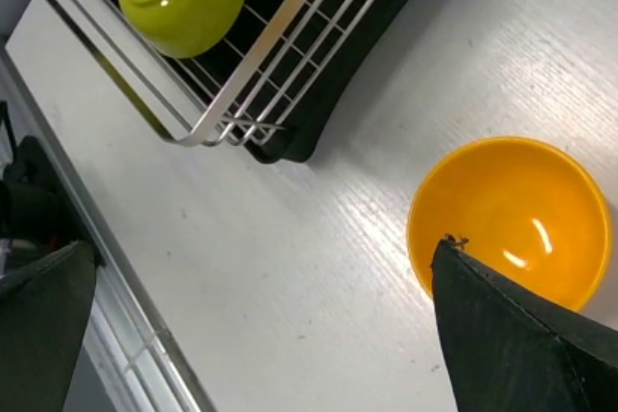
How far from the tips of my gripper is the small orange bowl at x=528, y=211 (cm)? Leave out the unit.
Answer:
26.0
